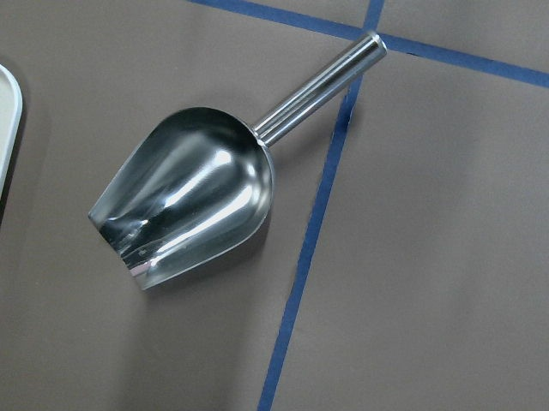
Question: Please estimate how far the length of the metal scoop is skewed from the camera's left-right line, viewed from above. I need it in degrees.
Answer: 38

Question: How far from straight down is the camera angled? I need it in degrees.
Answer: 5

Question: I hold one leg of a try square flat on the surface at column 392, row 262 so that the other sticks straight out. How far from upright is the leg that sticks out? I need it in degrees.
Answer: 0

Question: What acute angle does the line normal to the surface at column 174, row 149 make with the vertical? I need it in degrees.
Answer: 22

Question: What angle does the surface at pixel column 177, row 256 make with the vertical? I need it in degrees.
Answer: 73

